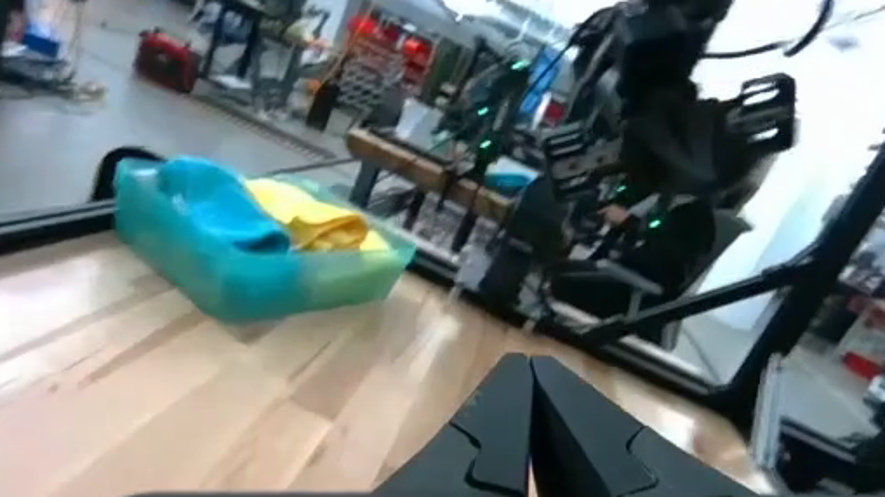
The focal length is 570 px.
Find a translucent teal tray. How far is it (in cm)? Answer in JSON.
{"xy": [247, 287], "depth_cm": 45.4}
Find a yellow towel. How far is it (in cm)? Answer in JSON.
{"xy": [329, 228], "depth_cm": 56.5}
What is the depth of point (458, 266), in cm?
83.7
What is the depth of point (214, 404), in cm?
37.1
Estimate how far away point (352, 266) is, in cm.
55.8
